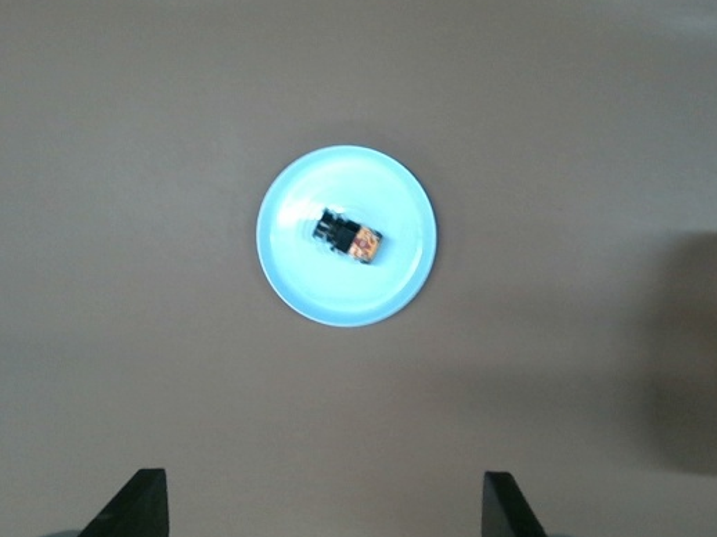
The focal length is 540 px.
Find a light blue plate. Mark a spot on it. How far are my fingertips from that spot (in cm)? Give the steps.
Where the fingertips would meet: pixel (325, 500), depth ≈ 16.4 cm
Light blue plate: pixel (356, 181), depth ≈ 56.1 cm
Ahead = object depth - fingertip depth = 56.1 - 16.4 = 39.7 cm
Right of the fingertips ≈ 0.8 cm
Down from the fingertips ≈ -18.3 cm
Total distance = √(ahead² + right² + down²) = √(39.7² + 0.8² + (-18.3)²) = 43.7 cm
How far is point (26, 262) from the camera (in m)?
0.603
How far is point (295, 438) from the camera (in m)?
0.602
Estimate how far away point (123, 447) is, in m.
0.618
